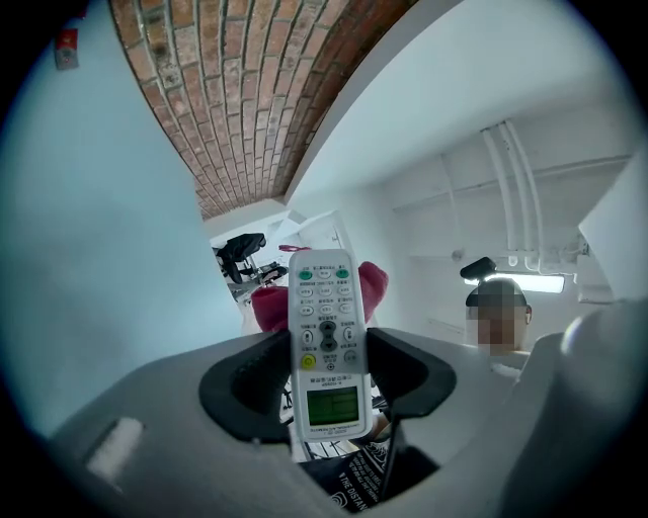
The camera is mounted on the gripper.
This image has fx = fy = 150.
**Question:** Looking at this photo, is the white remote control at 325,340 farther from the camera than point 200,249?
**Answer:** No.

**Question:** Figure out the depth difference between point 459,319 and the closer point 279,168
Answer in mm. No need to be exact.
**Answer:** Roughly 1091 millimetres.

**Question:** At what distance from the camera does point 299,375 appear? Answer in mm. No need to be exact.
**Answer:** Roughly 88 millimetres.

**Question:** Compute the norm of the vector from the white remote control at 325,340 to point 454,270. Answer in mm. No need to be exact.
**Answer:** Roughly 2783 millimetres.

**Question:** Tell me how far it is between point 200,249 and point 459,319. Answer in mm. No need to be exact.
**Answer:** Roughly 3498 millimetres.

